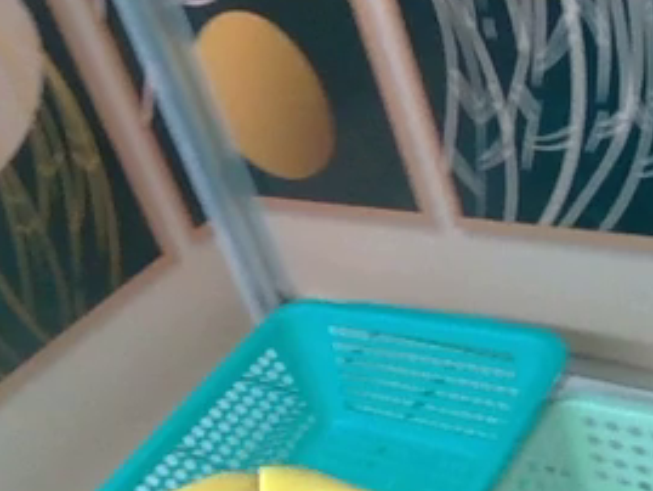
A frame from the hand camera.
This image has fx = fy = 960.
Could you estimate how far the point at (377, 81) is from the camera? 80.1 cm
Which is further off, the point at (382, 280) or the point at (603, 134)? The point at (382, 280)
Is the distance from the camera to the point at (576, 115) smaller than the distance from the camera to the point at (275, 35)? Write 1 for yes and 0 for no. 1
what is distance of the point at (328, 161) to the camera 90.0 cm
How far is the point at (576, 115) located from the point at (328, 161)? 26.8 cm
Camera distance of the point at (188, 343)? 100.2 cm
